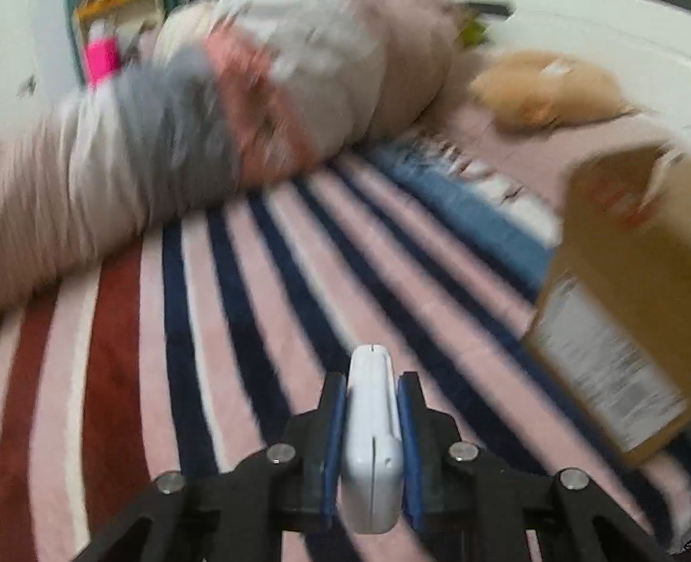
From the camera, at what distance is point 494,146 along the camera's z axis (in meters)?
0.524

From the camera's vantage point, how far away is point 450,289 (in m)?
0.354

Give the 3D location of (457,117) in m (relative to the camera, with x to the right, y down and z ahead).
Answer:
(0.202, -0.304, 0.604)

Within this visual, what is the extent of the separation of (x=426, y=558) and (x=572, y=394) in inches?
6.58

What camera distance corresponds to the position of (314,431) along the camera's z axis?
8.6 cm

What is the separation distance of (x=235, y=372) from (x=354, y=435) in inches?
9.46

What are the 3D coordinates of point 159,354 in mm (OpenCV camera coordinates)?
(-189, 72, 330)

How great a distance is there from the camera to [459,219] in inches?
17.54

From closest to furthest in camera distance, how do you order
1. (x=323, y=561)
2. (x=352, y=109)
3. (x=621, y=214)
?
(x=621, y=214)
(x=323, y=561)
(x=352, y=109)

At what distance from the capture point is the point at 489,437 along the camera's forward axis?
0.235 meters

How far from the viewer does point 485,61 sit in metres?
0.664

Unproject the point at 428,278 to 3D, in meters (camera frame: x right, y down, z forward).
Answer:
(0.085, -0.003, 0.369)

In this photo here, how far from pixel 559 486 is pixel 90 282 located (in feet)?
1.844

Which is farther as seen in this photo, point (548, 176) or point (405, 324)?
point (548, 176)

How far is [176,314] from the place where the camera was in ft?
1.221

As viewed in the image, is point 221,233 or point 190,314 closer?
point 190,314

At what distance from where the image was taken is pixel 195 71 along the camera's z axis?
0.428 meters

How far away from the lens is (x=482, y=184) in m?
0.501

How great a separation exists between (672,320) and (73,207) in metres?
0.606

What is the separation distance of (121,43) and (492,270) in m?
2.715

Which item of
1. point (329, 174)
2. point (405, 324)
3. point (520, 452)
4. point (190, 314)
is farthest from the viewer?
point (329, 174)

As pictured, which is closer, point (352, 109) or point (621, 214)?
point (621, 214)

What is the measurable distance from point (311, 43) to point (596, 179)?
0.428 meters
